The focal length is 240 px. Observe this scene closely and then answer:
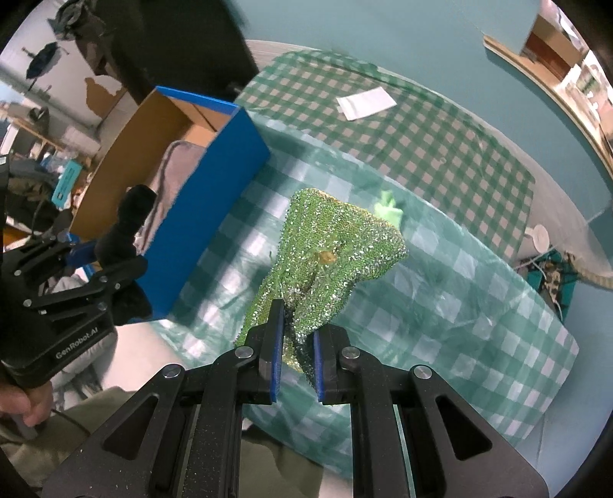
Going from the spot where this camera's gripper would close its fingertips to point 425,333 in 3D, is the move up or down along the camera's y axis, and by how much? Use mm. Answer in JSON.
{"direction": "down", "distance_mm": 70}

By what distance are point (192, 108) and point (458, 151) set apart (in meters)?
0.76

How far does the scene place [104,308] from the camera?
100 mm

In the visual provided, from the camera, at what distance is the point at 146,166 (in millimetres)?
367

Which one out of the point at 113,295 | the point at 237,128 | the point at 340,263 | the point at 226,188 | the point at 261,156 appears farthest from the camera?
the point at 261,156

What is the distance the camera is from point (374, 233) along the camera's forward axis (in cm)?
9.5

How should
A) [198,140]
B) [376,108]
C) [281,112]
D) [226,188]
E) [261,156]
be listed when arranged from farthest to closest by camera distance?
1. [281,112]
2. [376,108]
3. [198,140]
4. [261,156]
5. [226,188]

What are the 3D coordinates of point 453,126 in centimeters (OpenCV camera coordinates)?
(53.1, -41.4, 59.4)

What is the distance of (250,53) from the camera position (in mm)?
904

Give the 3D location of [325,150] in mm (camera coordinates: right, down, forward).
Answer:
(40, -139, 314)

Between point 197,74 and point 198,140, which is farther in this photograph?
point 197,74

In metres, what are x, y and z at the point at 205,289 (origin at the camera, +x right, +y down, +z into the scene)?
(-0.129, 0.059, 0.316)

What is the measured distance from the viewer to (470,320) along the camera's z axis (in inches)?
9.39

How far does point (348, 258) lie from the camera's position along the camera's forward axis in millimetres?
99

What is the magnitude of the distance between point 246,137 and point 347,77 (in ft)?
2.38

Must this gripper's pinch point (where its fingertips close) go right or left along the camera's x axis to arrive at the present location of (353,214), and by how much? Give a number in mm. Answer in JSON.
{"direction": "right", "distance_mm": 24}

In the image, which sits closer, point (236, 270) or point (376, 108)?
point (236, 270)

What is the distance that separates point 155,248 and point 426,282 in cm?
32.1

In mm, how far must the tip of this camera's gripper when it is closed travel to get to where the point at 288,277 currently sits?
27

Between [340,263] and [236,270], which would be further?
[236,270]

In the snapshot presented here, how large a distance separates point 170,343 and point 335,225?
13.42 inches

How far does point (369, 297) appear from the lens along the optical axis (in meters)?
0.27

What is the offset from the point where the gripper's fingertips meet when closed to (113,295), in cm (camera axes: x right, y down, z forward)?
(-14.5, 0.0, 1.3)

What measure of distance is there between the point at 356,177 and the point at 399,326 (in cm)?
20.0

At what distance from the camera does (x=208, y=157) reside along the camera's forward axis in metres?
0.23

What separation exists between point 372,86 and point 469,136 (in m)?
0.39

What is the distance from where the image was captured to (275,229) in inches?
12.26
